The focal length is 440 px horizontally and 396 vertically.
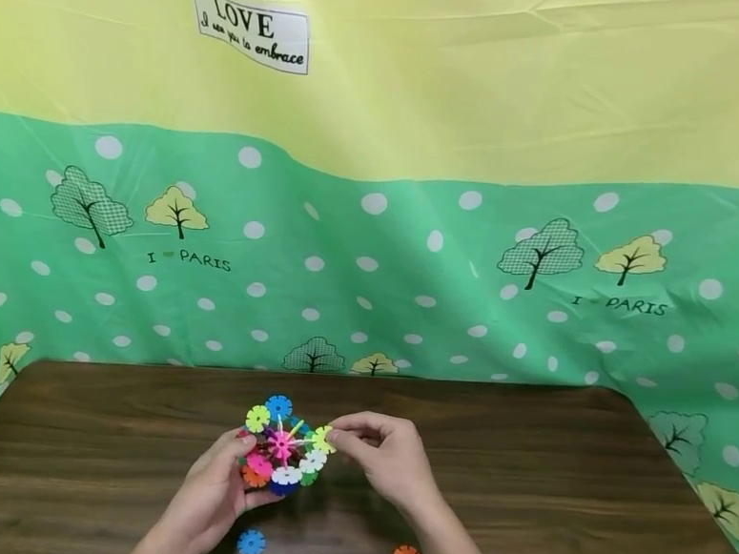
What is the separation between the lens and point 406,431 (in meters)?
0.469

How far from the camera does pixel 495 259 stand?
0.610m

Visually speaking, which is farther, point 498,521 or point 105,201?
point 498,521

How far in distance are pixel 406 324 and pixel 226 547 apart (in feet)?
1.245

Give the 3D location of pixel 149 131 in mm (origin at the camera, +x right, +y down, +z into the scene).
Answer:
(-234, -173, 454)

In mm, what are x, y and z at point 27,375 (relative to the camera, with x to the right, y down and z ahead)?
(-556, 177, 652)

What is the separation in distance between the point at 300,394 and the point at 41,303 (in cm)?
42.1

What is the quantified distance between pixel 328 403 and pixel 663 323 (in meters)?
0.475

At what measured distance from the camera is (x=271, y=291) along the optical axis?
0.622 meters

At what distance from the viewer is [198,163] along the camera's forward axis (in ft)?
1.594

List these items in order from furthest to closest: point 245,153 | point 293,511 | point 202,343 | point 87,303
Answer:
point 202,343 > point 87,303 > point 293,511 > point 245,153

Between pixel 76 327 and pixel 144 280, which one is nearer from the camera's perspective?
pixel 144 280

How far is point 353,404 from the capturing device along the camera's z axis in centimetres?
66.9

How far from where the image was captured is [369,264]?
1.783 ft

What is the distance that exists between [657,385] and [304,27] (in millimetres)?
721

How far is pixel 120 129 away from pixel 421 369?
0.577m

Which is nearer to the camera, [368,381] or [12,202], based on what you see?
[12,202]

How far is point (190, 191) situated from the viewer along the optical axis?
50.0 cm

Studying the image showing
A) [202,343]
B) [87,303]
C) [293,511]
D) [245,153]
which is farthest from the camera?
[202,343]

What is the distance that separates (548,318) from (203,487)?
52.9 cm

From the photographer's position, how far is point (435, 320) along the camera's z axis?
0.618m

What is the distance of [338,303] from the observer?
0.643m

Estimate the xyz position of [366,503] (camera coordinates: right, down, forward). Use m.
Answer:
(-0.004, 0.320, 0.559)
